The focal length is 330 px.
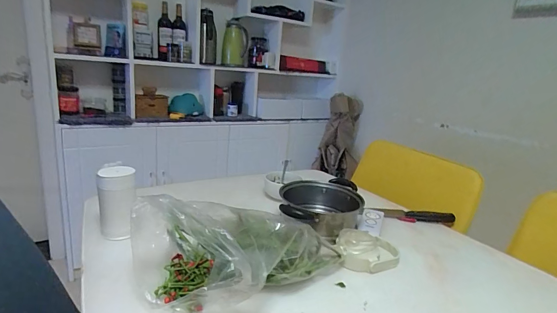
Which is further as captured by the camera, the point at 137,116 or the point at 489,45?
the point at 137,116

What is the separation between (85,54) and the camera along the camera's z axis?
136.4 centimetres

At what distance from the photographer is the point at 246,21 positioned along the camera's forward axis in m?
1.72

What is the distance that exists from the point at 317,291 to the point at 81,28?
1.40 meters

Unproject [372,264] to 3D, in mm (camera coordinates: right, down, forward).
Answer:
(174, 201, 617)

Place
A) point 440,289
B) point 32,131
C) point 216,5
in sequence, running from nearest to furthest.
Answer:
point 440,289 < point 32,131 < point 216,5

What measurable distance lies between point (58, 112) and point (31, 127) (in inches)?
10.07

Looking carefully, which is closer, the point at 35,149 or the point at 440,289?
the point at 440,289

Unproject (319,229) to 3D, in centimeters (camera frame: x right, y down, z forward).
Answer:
(8.7, 15.4, 70.5)

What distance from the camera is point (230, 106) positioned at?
5.989 ft

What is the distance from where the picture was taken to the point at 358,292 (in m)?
0.56

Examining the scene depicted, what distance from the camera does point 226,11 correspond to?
1.83m

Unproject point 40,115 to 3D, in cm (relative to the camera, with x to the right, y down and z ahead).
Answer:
(-109.3, -18.8, 152.4)

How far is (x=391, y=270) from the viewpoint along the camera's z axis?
62.1 centimetres

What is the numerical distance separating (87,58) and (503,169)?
1.80 meters

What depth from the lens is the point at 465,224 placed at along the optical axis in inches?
33.03

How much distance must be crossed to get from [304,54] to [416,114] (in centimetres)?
72.2

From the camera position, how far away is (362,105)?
197.9 centimetres

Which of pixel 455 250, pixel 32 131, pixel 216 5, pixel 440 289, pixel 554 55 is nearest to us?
pixel 440 289

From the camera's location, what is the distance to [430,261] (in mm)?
662

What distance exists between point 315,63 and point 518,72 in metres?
1.02

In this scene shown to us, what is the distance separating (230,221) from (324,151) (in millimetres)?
1505

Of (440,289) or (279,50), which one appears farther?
(279,50)
